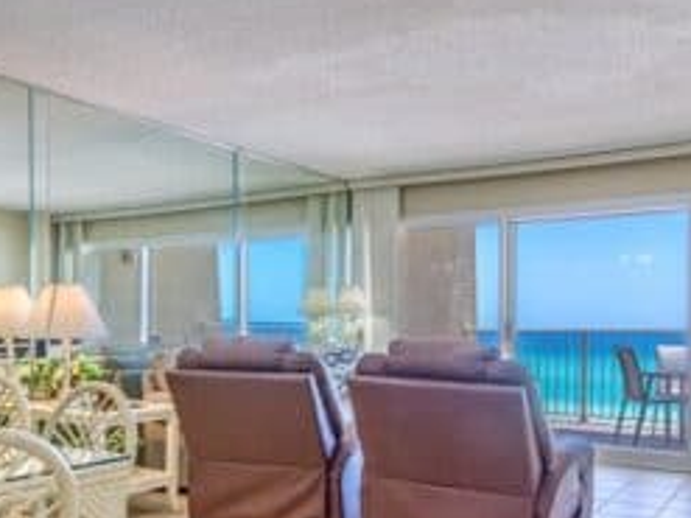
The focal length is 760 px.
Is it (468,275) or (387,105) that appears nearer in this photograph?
(387,105)

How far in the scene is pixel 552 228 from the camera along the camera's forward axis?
6356 millimetres

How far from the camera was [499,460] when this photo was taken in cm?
275

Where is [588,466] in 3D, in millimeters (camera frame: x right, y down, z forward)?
(1008, 858, 3024)

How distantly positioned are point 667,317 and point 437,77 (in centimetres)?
288

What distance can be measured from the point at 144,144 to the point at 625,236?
152 inches

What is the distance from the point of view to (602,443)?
6076 millimetres

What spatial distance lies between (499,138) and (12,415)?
152 inches

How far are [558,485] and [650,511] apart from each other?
1838mm

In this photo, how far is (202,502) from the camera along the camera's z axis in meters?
3.53

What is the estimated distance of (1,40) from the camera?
12.5 feet

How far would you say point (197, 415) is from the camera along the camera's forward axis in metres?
3.46

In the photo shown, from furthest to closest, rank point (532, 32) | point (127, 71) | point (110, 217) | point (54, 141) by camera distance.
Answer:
point (110, 217) → point (54, 141) → point (127, 71) → point (532, 32)

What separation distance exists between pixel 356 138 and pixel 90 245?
2139mm

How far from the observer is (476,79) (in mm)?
4169

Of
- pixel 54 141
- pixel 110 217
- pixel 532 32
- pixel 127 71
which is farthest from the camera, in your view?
pixel 110 217

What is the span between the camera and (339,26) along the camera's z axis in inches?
138

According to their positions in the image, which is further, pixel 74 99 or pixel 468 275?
pixel 468 275

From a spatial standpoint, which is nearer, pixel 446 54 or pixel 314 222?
pixel 446 54

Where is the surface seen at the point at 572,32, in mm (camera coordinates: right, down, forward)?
(1017, -993, 3488)

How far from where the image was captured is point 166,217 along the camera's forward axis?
6.52 m

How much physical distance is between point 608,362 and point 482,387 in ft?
16.2

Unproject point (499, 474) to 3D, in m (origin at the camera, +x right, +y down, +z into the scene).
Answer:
(0.58, 0.82, 2.77)
